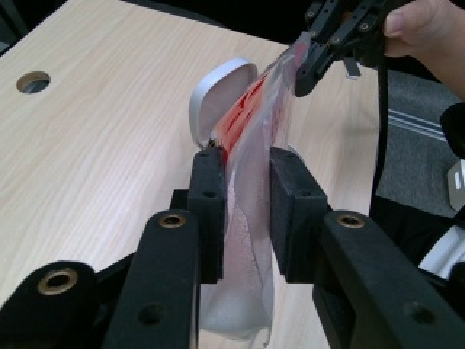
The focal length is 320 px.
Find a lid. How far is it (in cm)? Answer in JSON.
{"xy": [225, 95], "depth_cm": 27.8}
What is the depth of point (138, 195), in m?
0.386
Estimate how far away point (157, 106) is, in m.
0.464
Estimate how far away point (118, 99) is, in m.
0.468
